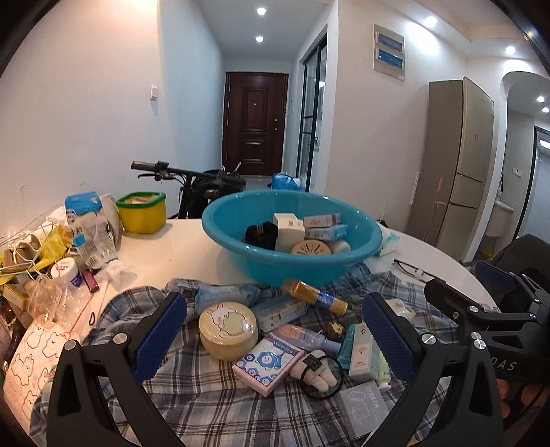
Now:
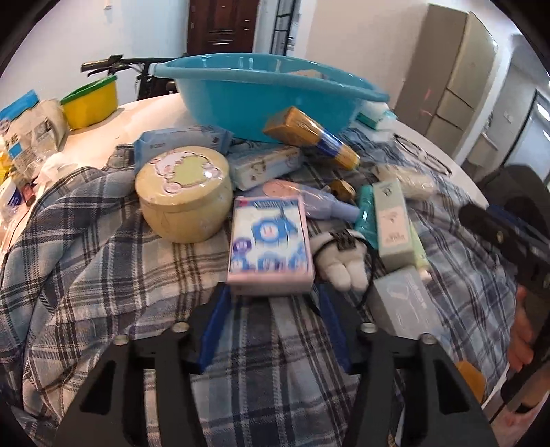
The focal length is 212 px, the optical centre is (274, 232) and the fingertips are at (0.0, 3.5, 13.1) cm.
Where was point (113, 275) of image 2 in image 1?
[180, 372]
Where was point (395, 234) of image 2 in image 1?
[360, 362]
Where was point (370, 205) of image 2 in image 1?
[351, 340]
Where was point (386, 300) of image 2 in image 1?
[346, 402]
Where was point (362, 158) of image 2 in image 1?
[356, 297]
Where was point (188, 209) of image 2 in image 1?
[232, 347]
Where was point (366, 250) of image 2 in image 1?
[337, 371]
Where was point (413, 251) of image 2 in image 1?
[370, 373]
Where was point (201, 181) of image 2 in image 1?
[240, 333]
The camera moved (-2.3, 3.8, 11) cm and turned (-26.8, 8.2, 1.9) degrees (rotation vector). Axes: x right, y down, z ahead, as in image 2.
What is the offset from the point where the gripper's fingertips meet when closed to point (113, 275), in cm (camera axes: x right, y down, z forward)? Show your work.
Match in image 1: (180, 372)
Lens distortion: too large to triangulate
Estimated depth ≈ 11.4 cm
Right of the camera ≈ -11.2 cm
Down from the camera ≈ 3.0 cm
From the fingertips = (right, down, depth) - fingertips = (-11.2, 3.0, 11.4) - (0.0, 3.5, 13.1) = (-11.2, -0.5, -1.7) cm
Between the fingers? no
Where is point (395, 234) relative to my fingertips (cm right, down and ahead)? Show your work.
Match in image 1: (360, 362)
Lens distortion: too large to triangulate
Estimated depth ≈ 14.3 cm
Right of the camera ≈ 9.3 cm
Down from the camera ≈ 0.2 cm
From the fingertips = (right, down, depth) - fingertips = (9.3, 0.2, 14.3) - (0.0, 3.5, 13.1) = (9.3, -3.3, 1.2) cm
Between the fingers? no
